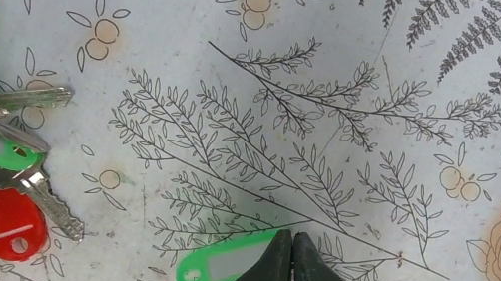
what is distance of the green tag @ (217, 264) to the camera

about 164mm

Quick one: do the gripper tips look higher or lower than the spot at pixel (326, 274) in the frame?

higher

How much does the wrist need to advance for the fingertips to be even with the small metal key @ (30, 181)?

about 22mm

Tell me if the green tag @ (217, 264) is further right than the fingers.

no

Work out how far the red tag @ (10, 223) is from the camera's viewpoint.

about 156mm

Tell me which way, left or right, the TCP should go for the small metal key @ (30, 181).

left

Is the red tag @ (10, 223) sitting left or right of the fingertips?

left

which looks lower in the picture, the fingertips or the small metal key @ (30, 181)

the fingertips

